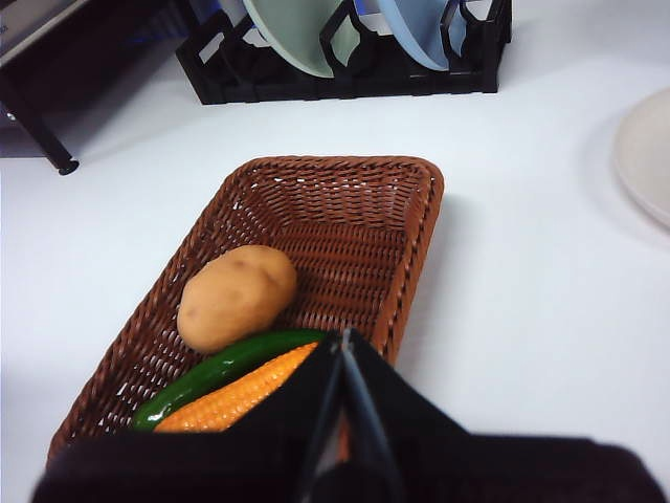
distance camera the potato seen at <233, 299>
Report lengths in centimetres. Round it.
~33 cm.
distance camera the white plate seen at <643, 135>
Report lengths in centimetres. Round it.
~41 cm.
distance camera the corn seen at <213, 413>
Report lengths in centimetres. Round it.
~27 cm.
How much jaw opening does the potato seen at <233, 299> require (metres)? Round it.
~0.06 m.
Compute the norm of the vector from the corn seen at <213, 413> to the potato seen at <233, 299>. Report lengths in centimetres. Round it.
~8 cm.
